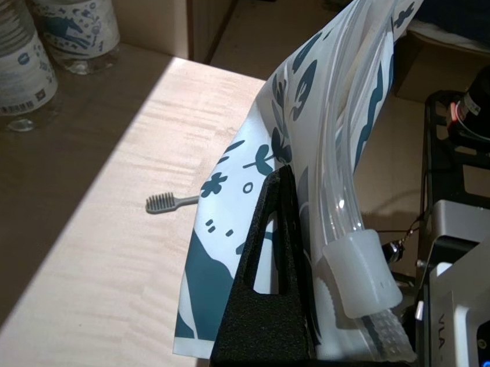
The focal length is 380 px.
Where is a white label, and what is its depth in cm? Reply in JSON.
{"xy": [80, 25], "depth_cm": 34.6}
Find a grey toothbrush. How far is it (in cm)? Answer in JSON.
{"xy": [163, 203], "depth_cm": 31.5}
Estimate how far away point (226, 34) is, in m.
1.907
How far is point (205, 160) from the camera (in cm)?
35.1
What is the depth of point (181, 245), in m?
0.302
